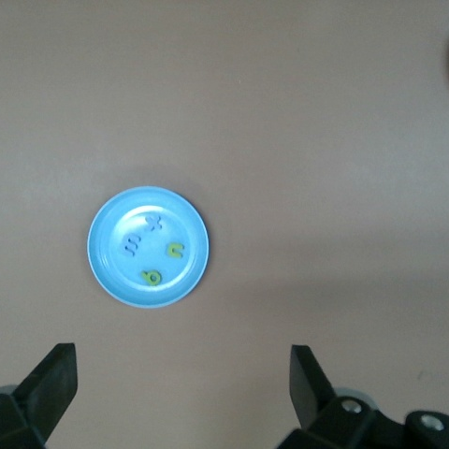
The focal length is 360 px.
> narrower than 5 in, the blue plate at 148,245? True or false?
false
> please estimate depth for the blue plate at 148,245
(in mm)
613 mm
